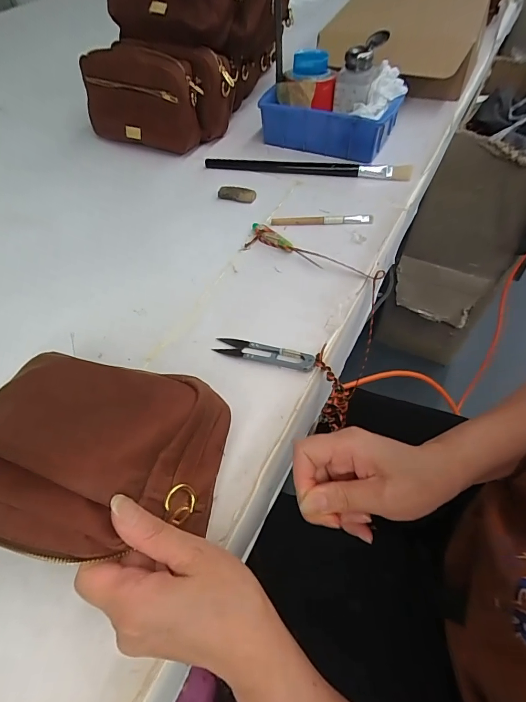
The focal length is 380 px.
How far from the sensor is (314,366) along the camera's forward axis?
14.33 inches

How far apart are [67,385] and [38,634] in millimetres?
168

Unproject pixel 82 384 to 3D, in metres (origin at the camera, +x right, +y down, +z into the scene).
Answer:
(-0.131, 0.024, 0.277)

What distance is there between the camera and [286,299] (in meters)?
0.431

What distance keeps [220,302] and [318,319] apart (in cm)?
11.1

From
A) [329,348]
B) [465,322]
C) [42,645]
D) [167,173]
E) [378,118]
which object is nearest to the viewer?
[42,645]

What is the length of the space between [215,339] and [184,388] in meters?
0.134

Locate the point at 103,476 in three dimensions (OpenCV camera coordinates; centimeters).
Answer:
(-9.7, 7.6, 23.1)

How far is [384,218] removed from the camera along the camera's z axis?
19.58 inches

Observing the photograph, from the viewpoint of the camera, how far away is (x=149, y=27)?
596 mm

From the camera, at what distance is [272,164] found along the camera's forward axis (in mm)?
575

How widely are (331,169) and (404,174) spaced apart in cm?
10.4

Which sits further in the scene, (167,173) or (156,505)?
(167,173)

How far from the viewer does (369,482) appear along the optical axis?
0.268m

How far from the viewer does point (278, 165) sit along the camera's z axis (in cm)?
57.5

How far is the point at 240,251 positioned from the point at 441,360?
3.438ft

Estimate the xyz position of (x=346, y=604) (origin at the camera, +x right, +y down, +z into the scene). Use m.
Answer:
(0.099, 0.300, 0.452)

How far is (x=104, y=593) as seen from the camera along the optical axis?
21.5cm

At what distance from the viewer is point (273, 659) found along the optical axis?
212 mm

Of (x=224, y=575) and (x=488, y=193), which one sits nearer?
(x=224, y=575)

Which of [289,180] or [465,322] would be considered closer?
[289,180]

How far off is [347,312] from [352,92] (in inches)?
15.73

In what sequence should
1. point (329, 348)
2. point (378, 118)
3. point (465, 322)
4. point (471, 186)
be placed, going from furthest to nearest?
point (465, 322), point (471, 186), point (378, 118), point (329, 348)
